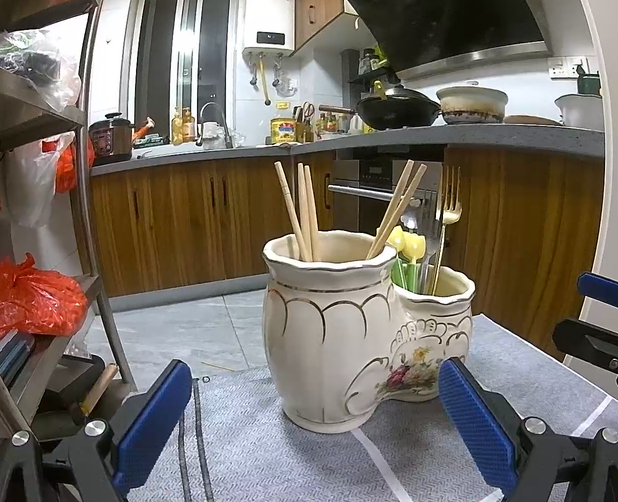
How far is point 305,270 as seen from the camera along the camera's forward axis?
162 mm

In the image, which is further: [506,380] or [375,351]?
[506,380]

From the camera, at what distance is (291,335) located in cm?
17.2

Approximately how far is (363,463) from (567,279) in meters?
0.484

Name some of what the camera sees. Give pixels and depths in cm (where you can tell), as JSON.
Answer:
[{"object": "cream double-compartment ceramic utensil holder", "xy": [341, 340], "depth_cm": 16.6}, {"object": "gold fork", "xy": [447, 210]}, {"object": "grey woven mat", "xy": [291, 490], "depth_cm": 14.7}, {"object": "orange plastic bag", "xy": [11, 300]}]

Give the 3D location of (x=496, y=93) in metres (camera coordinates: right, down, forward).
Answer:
(0.563, -0.495, 0.720)

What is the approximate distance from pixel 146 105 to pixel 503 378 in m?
2.362

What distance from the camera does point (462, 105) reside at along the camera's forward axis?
77.7cm

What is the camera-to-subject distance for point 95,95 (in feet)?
4.624

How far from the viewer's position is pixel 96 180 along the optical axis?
1.233 metres

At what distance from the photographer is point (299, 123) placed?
1.893 meters

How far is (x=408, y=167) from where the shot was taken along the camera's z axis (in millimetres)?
181

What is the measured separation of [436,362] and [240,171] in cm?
147.9

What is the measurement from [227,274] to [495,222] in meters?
1.376

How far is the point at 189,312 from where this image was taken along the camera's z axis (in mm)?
1462

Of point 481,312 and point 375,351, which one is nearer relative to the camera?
point 375,351

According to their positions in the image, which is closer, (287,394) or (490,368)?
(287,394)

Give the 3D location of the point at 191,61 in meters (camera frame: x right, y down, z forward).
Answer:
(-0.848, -1.402, 1.824)
